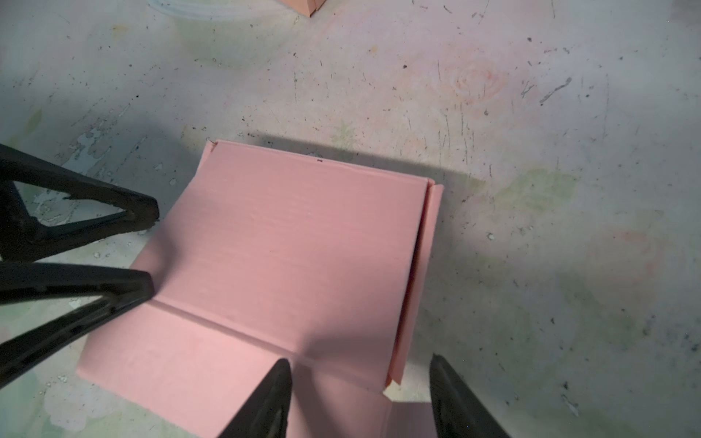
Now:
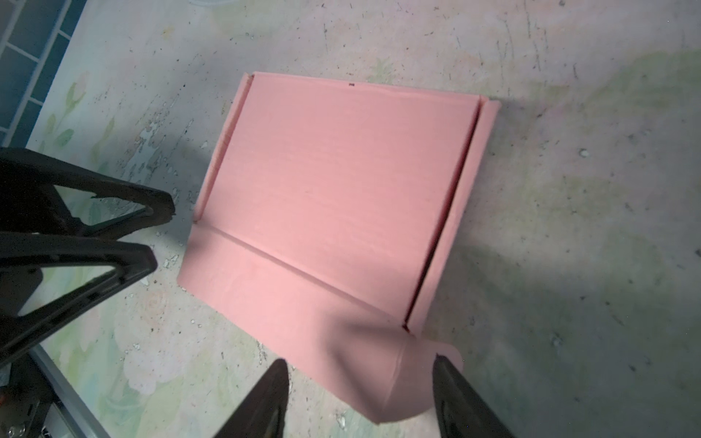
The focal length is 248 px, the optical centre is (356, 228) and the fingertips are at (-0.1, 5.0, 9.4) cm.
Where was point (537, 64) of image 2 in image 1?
[465, 158]
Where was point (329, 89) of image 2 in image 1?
[298, 162]
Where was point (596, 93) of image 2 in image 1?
[502, 191]
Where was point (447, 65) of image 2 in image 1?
[399, 142]
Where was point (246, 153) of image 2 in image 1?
[199, 211]
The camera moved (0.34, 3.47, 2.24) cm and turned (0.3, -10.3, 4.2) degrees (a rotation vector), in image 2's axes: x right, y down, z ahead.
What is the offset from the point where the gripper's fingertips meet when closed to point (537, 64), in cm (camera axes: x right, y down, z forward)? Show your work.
Match in image 1: (465, 158)
Lens distortion: small
Without the rotation = (465, 158) rotated by (-0.3, 10.3, -4.2) degrees = (517, 142)
Disparity in y = 142 - 64 = 78 px
Pixels from centre = 142 - 228 = -86 px
Depth = (focal length × move down - pixels from centre × move ahead) / disparity = (248 × 3.47 - (-86) × 2.24) / 78 = (860.56 - (-192.64)) / 78 = 1053.2 / 78 = 13.5 cm
Right of the camera ≈ 9.8 cm
Down from the camera ≈ -8.4 cm
From the fingertips = (right, down, depth) - fingertips = (9.8, -8.4, 13.5) - (-0.1, 5.0, 9.4) = (9.9, -13.4, 4.1) cm
If I closed now, would that point be between the fingertips? no
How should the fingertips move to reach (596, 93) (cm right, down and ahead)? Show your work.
Match in image 1: (502, 191)
Lens distortion: small
Without the rotation = (502, 191) rotated by (-0.3, 10.3, -4.2) degrees = (566, 174)
Disparity in y = 174 - 93 = 81 px
Pixels from centre = 174 - 228 = -54 px
Depth = (focal length × move down - pixels from centre × move ahead) / disparity = (248 × 3.47 - (-54) × 2.24) / 81 = (860.56 - (-120.96)) / 81 = 981.52 / 81 = 12.1 cm
Right of the camera ≈ 11.7 cm
Down from the camera ≈ -6.3 cm
From the fingertips = (right, down, depth) - fingertips = (11.7, -6.3, 12.1) - (-0.1, 5.0, 9.4) = (11.8, -11.3, 2.7) cm
If I closed now, would that point be between the fingertips? no
